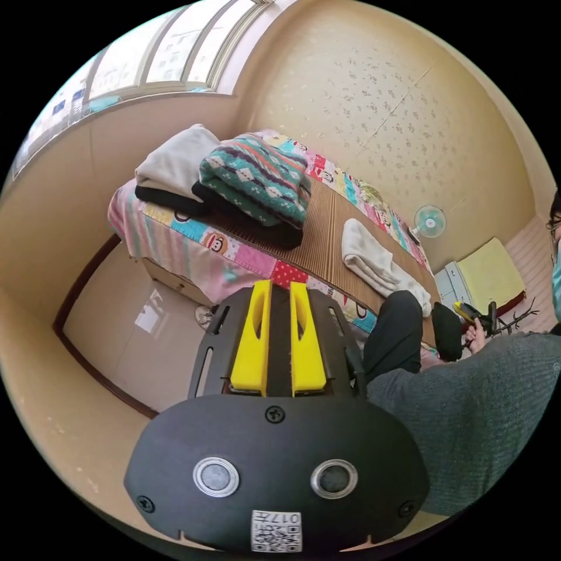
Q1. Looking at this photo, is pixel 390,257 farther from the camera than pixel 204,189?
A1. yep

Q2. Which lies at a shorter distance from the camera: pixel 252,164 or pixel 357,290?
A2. pixel 252,164

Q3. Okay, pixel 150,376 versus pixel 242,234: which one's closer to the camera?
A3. pixel 242,234

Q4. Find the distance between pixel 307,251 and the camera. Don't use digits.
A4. sixty-two centimetres

